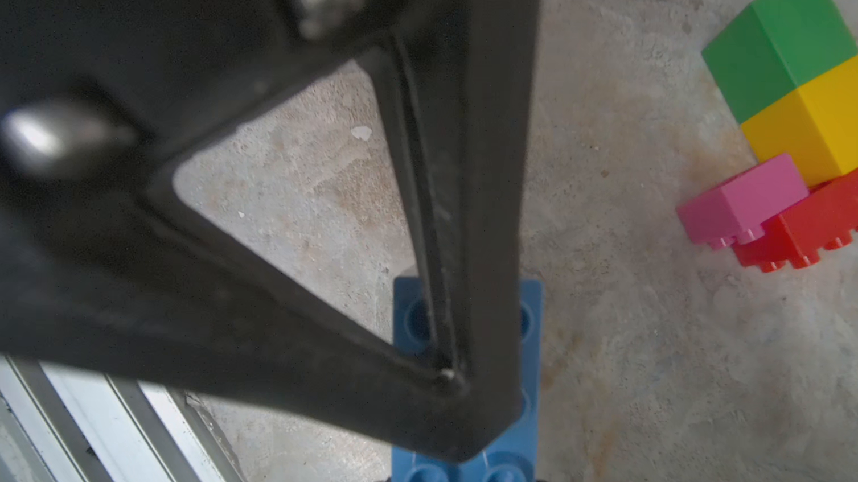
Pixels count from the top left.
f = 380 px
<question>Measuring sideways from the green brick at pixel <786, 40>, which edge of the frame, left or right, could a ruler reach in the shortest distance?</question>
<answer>right</answer>
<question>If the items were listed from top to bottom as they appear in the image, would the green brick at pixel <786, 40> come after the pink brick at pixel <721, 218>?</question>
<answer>no</answer>
